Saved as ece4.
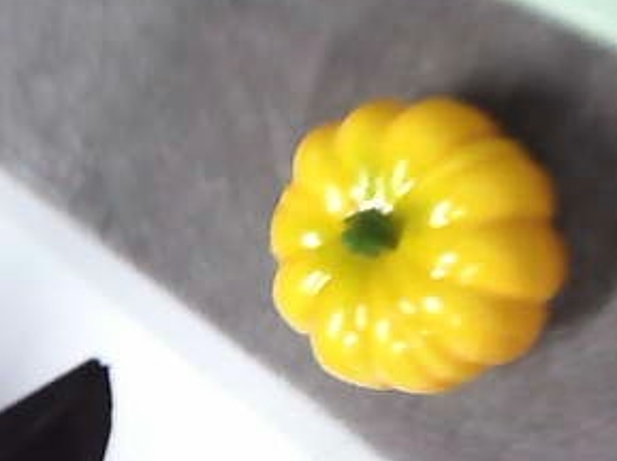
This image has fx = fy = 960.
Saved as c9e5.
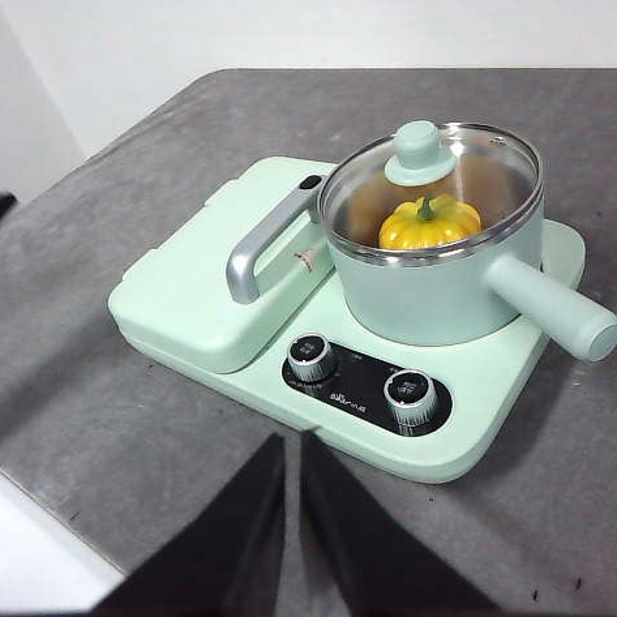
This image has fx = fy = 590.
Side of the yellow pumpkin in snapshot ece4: right.
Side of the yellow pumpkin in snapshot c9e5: right.
